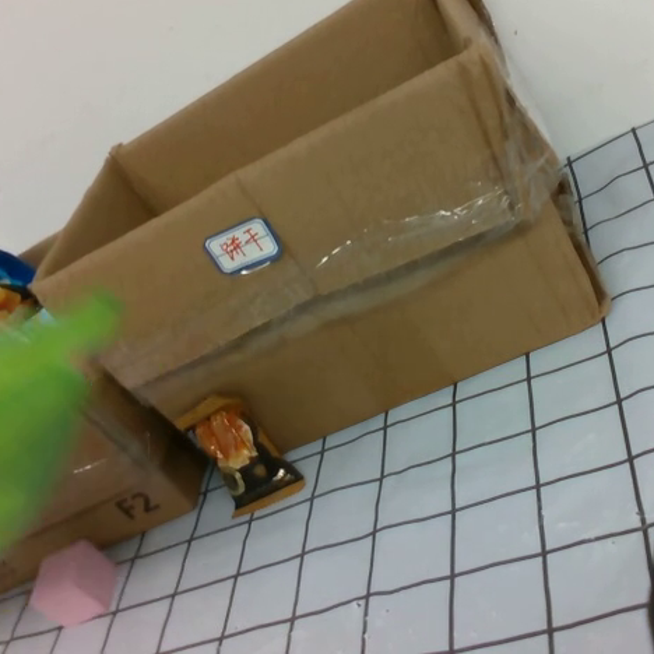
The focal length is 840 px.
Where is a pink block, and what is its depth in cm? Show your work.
Position in the image: (73, 590)
Edges: (63, 625), (88, 542)
Size in pixels = sqrt((88 - 63)**2 + (625 - 542)**2) = 87 px
Physical size ~ 5.4 cm
Distance = focal length * physical size / size in pixels = 840 * 5.4 / 87 = 52.1 cm
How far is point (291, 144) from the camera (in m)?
0.411
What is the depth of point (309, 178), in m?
0.417
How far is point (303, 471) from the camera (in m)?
0.541
